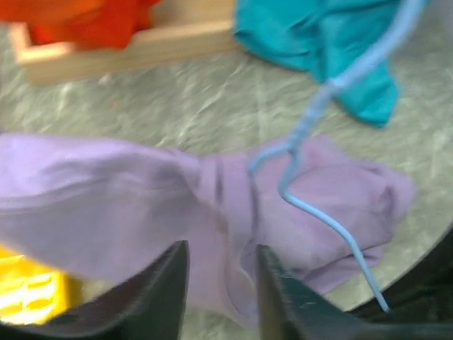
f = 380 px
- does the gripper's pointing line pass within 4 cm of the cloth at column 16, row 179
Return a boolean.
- False
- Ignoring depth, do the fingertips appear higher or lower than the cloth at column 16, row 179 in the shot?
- Lower
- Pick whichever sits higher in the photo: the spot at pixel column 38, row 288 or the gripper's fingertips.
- The gripper's fingertips
